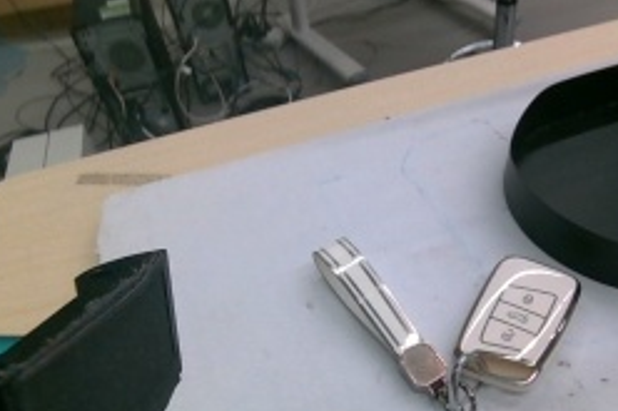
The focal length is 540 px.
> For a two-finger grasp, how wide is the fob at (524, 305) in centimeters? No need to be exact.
4 centimetres
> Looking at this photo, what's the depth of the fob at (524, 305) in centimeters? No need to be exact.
24 centimetres
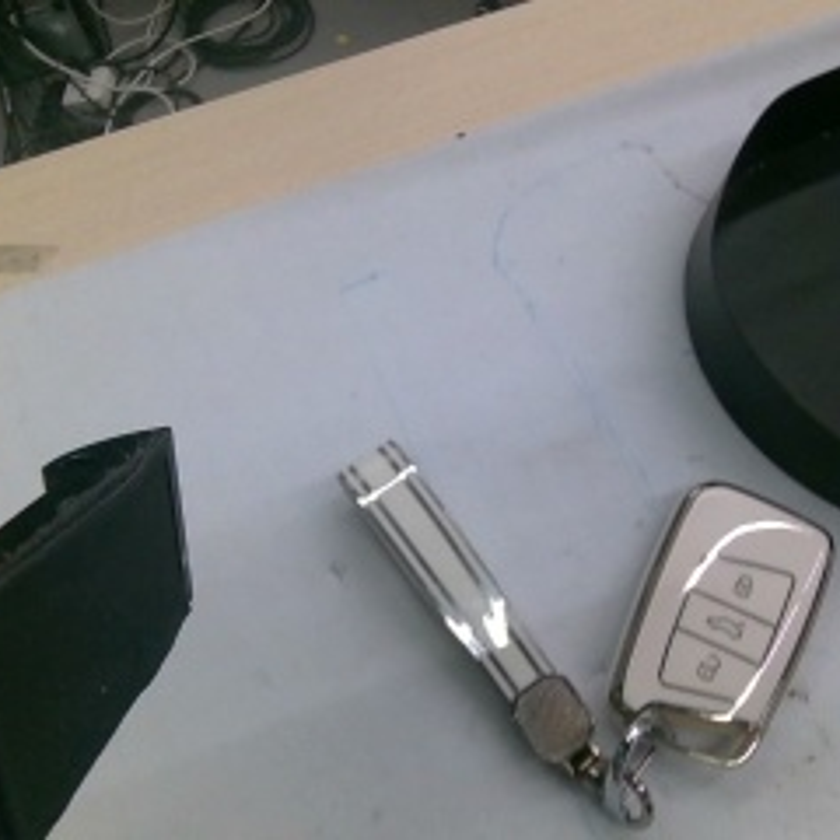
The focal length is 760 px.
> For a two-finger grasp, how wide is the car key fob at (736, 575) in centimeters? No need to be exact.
4 centimetres
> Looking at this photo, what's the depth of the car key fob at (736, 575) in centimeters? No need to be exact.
19 centimetres
